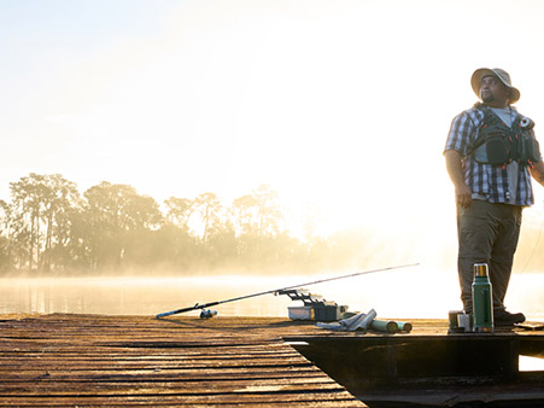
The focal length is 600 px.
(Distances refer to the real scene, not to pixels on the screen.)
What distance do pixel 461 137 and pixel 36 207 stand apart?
73.7 meters

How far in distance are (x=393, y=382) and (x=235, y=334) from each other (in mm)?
1586

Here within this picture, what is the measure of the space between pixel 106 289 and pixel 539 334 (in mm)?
42440

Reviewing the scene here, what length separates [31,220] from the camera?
73.4 m

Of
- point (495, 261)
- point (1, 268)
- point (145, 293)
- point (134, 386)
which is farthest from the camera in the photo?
point (1, 268)

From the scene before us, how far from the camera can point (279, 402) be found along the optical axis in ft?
8.03

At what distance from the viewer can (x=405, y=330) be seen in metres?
5.64

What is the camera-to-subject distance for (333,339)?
17.1 ft

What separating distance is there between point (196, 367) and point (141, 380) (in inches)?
17.7

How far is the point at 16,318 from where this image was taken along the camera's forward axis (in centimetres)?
703

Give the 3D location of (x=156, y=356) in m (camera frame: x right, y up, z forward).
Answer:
(-0.74, -0.98, 3.81)

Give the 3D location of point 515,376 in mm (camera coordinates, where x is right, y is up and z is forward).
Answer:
(2222, -1571, 5561)

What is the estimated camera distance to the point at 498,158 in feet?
19.2

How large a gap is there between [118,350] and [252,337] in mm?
1210

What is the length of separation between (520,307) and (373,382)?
18.2 m

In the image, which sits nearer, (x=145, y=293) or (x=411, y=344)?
(x=411, y=344)

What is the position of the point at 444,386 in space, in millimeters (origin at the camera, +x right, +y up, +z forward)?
(1581, -1679, 5568)

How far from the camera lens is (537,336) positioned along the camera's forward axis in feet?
17.3

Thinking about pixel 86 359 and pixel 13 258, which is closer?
pixel 86 359

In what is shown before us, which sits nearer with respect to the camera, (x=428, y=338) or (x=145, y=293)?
(x=428, y=338)

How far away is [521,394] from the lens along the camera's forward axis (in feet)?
18.1

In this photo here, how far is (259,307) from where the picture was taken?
2234cm

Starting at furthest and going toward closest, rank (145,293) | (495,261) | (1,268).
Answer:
(1,268)
(145,293)
(495,261)
